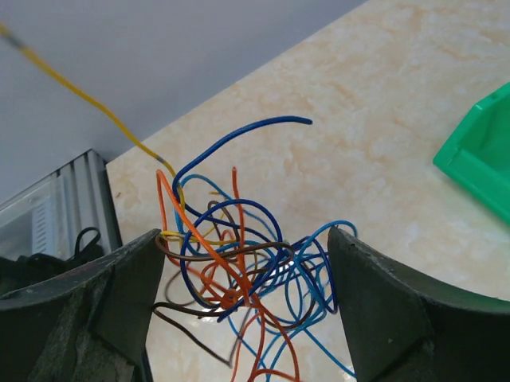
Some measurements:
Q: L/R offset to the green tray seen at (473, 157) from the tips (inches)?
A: Probably 8.2 in to the right.
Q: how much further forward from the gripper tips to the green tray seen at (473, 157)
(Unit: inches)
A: Something like 5.1 in.
